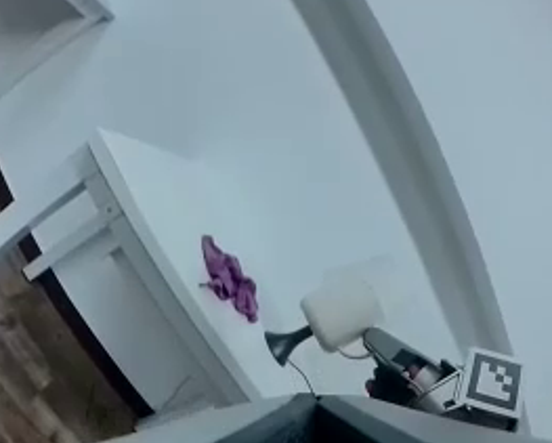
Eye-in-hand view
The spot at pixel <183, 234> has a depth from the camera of 58 cm.
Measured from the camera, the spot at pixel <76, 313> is 105 cm away.
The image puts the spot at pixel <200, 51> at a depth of 98 cm.
